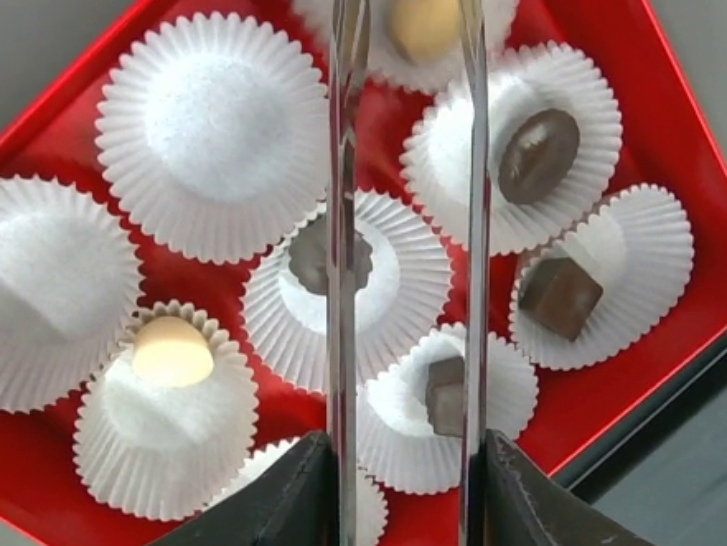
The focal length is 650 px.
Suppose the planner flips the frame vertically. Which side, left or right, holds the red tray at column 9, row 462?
Left
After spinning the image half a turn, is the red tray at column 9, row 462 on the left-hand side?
No
